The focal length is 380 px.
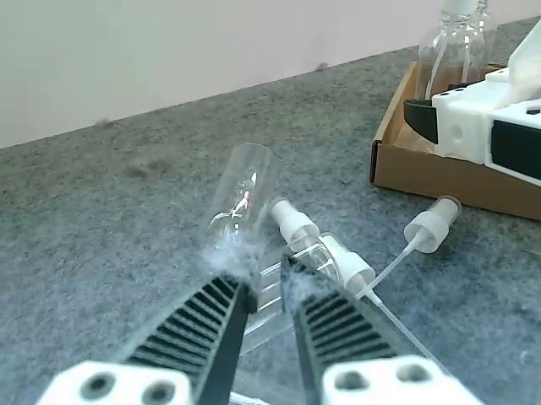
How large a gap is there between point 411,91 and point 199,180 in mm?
215

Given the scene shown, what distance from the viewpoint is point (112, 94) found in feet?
1.404

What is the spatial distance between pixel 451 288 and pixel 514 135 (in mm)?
95

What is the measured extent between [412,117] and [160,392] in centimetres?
25.3

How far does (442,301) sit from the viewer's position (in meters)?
0.226

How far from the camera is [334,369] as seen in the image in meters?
0.077

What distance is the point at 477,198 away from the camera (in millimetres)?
271

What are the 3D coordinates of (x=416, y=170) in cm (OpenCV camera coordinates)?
(10.7, -2.2, 28.1)

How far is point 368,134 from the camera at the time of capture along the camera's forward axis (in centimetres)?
36.3

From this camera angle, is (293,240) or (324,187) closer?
(293,240)

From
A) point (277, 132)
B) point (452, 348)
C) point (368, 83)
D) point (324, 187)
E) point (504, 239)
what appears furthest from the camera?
point (368, 83)

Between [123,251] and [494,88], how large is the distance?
0.267 meters

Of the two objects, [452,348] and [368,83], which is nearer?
[452,348]

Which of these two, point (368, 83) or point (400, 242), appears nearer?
point (400, 242)

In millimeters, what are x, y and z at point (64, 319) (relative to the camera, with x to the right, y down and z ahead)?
(-133, 77, 248)

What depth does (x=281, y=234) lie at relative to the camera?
0.267 meters

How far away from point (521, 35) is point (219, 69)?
0.389 m

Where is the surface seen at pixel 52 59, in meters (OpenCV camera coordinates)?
(-0.221, -0.143, 0.390)

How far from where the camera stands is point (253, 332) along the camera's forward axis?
22.5cm

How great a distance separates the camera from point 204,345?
9.1cm

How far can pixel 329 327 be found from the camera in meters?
0.095

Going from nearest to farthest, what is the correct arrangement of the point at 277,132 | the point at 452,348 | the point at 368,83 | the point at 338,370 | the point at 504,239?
the point at 338,370 < the point at 452,348 < the point at 504,239 < the point at 277,132 < the point at 368,83

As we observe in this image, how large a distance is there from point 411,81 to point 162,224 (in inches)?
10.19
